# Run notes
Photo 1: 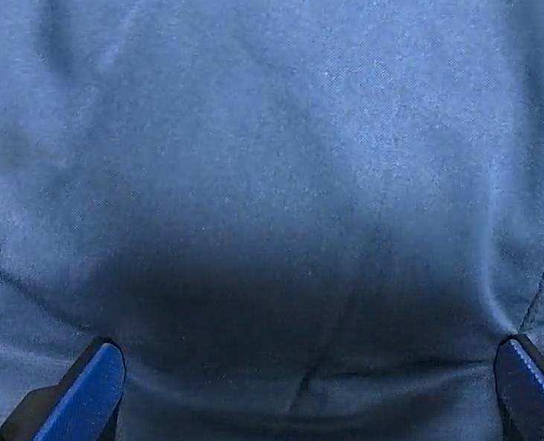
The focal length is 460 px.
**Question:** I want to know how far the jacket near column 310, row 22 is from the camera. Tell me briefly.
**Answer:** About 0.11 metres from the camera.

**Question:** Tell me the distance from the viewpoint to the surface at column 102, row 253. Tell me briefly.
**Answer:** Its depth is about 0.12 metres.

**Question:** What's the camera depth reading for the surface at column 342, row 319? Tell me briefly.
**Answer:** It's 0.11 metres away.

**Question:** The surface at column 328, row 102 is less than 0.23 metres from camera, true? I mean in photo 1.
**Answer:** yes

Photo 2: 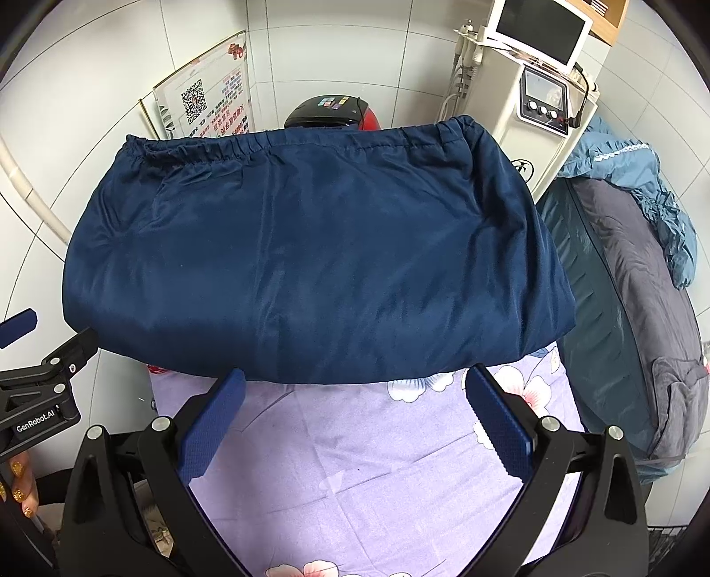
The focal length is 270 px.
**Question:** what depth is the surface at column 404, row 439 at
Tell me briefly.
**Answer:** 0.43 metres.

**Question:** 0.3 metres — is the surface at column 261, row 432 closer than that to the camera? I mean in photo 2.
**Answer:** no

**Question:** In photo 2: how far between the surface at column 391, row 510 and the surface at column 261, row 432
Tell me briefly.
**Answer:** 0.28 metres or so.

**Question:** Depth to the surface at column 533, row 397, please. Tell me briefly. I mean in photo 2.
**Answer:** The camera is 0.47 metres from the surface at column 533, row 397.

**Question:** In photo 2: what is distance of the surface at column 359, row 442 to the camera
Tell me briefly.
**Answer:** Maybe 0.43 metres.

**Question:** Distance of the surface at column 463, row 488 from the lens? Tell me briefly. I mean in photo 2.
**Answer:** 0.39 metres from the camera.

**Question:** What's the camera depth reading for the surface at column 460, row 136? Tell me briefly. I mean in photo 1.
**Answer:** 0.11 metres from the camera.

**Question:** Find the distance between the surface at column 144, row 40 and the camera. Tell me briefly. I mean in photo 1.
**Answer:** Roughly 0.12 metres.

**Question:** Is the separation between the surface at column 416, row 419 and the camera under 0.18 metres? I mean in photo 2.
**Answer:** no

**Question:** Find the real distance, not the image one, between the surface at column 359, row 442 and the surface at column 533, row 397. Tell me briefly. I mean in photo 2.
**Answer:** Estimated: 0.39 metres.

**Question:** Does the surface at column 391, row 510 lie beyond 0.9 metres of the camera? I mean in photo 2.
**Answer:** no

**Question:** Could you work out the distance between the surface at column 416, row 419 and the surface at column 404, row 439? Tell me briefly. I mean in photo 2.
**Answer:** I get 0.04 metres.

